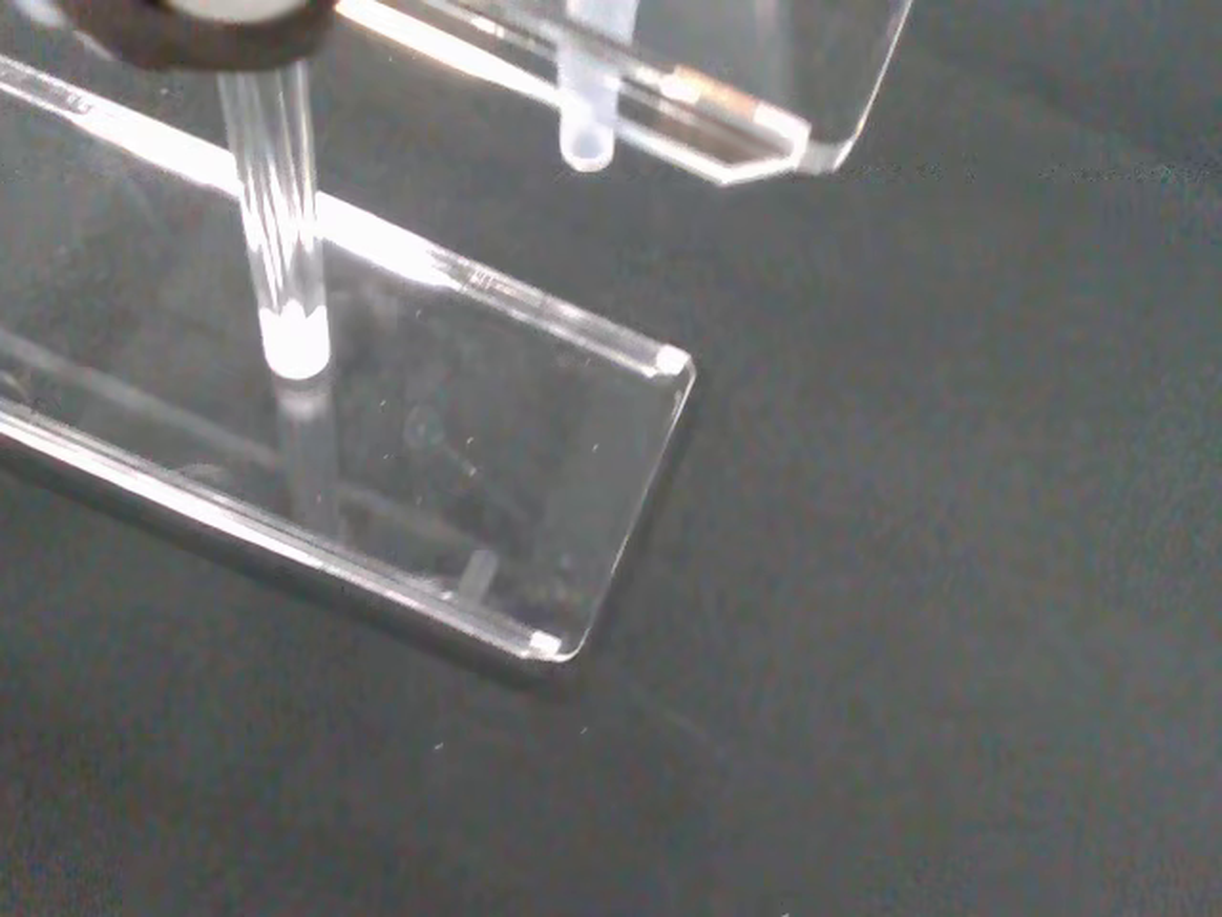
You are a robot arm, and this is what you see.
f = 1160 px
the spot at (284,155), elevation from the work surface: 90mm.
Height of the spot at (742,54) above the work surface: 187mm.
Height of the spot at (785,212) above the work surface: 0mm.
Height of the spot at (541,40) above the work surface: 183mm.
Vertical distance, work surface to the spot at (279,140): 95mm.
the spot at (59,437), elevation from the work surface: 0mm.
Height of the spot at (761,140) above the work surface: 185mm.
